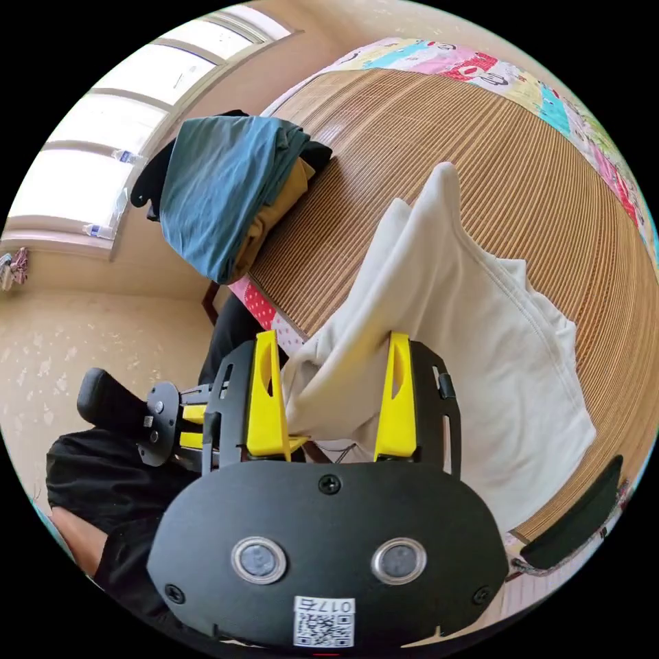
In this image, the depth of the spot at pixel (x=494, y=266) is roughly 17.7 cm.
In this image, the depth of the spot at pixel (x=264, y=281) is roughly 35.3 cm.
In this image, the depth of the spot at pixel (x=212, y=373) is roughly 40.4 cm.
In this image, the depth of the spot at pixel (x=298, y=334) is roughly 31.3 cm.
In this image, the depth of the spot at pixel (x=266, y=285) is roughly 34.9 cm.
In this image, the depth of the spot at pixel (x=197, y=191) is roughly 23.7 cm.
